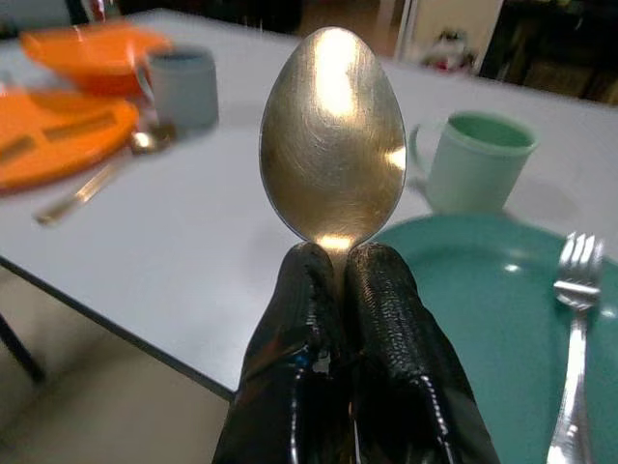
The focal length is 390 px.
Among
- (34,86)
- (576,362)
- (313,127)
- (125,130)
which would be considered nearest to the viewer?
(313,127)

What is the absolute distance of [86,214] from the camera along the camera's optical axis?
0.35 meters

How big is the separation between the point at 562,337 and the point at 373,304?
0.25 meters

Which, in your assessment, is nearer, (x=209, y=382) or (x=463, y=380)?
(x=463, y=380)

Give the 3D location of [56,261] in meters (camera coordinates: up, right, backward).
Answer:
(-0.027, -0.196, -0.304)

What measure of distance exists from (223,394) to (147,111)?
0.39m

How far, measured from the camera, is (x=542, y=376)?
0.24 metres

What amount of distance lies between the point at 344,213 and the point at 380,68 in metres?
0.04

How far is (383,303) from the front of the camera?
0.07 m

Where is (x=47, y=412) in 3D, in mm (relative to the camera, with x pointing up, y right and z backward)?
(-394, -556, -832)

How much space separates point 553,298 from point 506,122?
0.17m

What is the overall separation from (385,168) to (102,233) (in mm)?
294

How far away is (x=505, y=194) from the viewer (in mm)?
343

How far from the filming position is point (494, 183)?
0.33 metres

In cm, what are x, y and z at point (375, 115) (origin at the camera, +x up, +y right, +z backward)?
(3.3, 1.9, -11.5)

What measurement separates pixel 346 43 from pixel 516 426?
0.22 metres

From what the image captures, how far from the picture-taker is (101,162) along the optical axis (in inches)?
16.09

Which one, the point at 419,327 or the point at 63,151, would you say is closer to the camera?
the point at 419,327

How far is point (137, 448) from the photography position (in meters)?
0.79

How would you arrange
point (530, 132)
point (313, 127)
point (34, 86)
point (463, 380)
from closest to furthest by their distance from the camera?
1. point (463, 380)
2. point (313, 127)
3. point (530, 132)
4. point (34, 86)

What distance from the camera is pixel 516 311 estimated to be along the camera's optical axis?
27.6cm

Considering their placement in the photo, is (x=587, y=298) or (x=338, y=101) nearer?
(x=338, y=101)

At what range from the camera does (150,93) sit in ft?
1.63
